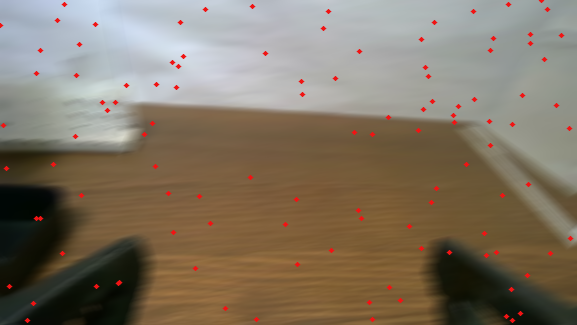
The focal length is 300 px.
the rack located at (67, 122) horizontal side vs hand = left
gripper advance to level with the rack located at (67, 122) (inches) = 12
